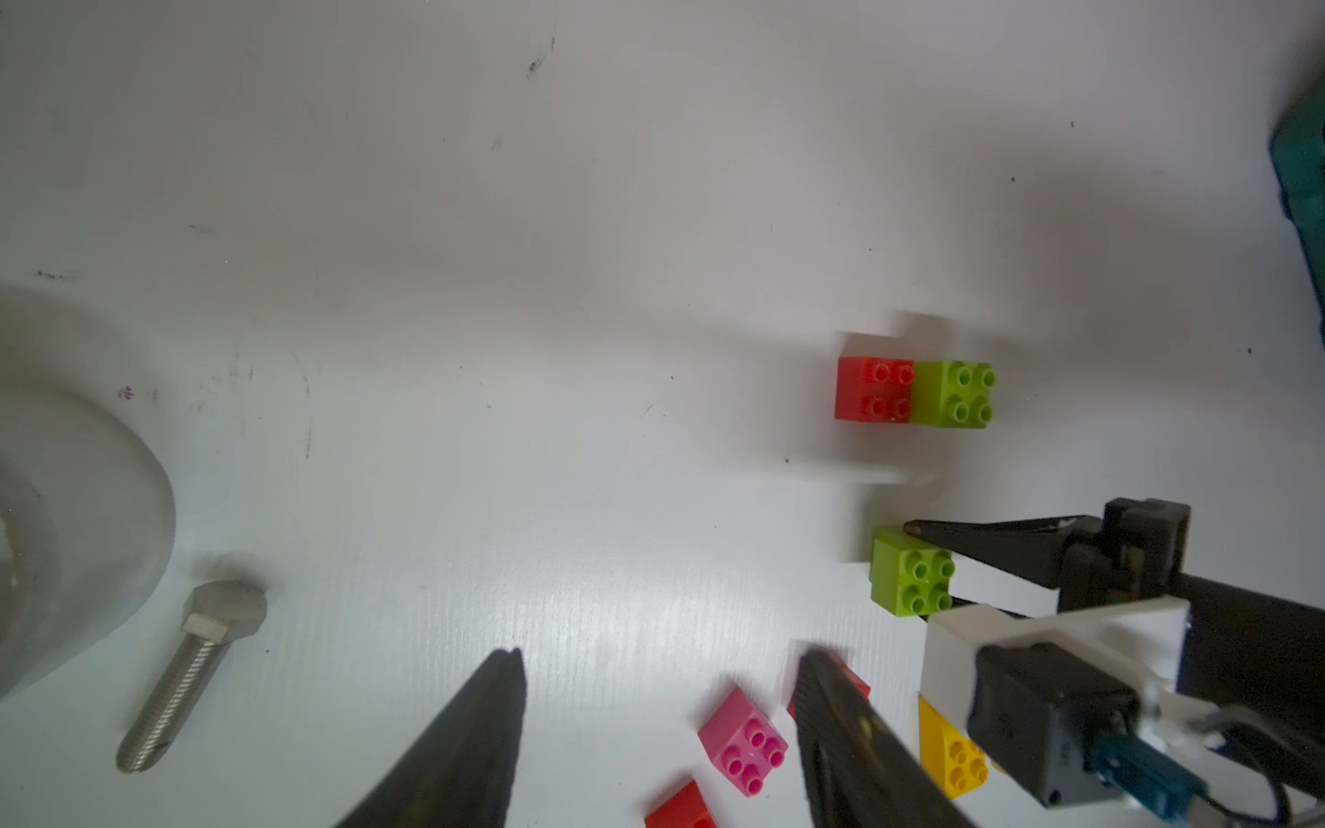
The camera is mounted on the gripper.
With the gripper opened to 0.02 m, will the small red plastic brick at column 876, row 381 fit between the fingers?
No.
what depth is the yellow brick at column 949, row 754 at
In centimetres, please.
~27.4 cm.
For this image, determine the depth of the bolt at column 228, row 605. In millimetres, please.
~168 mm.
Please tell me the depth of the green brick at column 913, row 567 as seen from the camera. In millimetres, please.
~239 mm.
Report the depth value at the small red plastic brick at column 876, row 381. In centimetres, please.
~23.8 cm.
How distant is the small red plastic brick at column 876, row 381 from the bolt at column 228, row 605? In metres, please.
~0.290 m.
